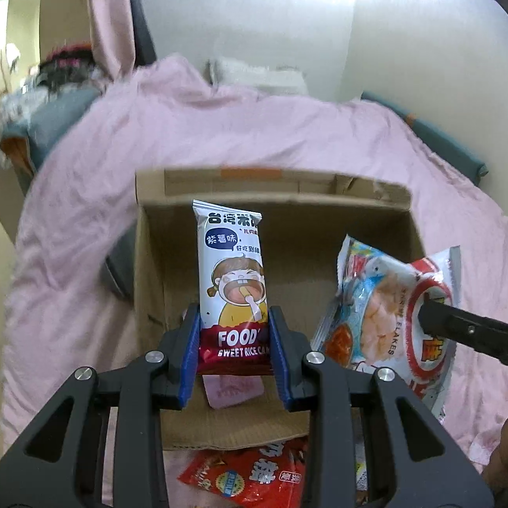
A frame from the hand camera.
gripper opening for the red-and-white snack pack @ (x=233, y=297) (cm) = 3.2
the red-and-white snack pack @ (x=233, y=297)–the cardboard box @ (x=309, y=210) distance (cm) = 13.1
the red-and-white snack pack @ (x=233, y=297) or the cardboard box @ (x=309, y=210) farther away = cardboard box
